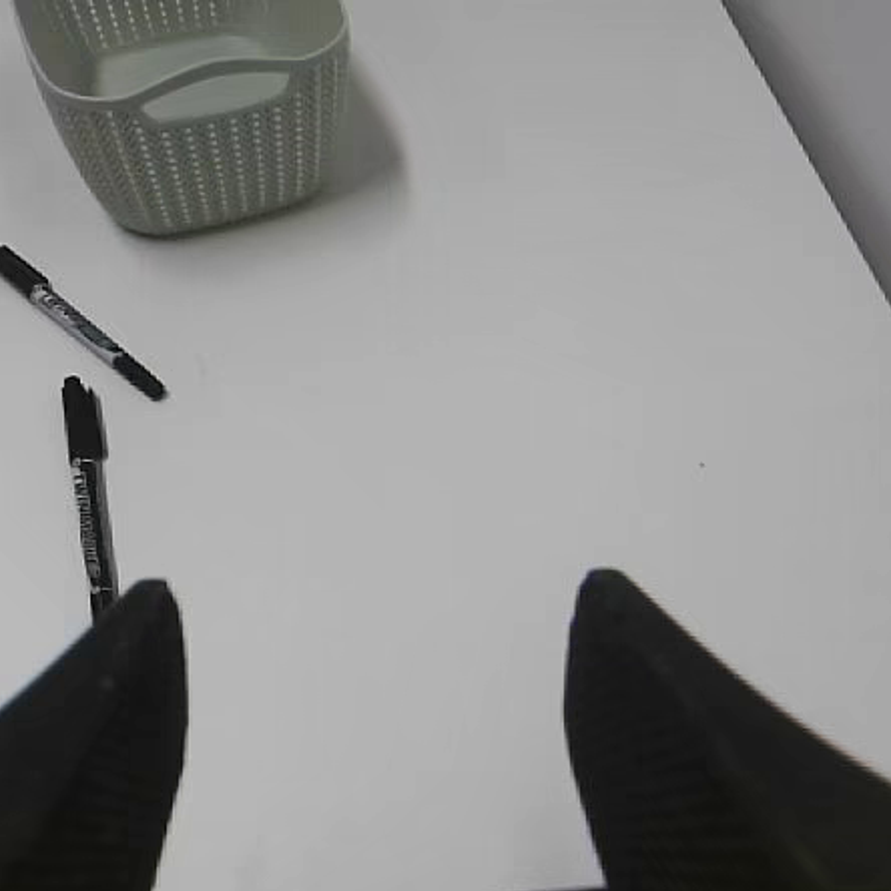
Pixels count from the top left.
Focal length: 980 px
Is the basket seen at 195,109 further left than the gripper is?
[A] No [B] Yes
[B] Yes
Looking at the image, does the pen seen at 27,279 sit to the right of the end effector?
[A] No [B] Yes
[A] No
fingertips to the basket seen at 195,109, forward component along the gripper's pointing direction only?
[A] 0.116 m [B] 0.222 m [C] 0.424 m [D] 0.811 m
[C] 0.424 m
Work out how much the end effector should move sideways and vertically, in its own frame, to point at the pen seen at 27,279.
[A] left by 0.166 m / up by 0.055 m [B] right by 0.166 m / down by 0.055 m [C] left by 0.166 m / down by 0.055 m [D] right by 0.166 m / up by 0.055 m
[C] left by 0.166 m / down by 0.055 m
